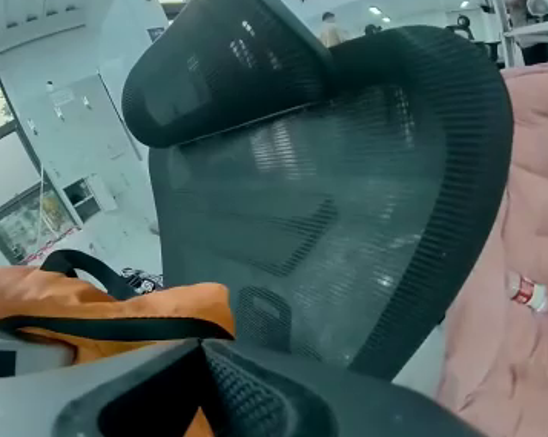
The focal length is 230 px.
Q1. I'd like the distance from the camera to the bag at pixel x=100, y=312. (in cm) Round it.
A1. 12 cm.

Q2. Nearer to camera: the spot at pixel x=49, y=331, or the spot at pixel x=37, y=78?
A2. The spot at pixel x=49, y=331.

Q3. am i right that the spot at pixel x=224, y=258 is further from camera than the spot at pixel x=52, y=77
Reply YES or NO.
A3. NO.

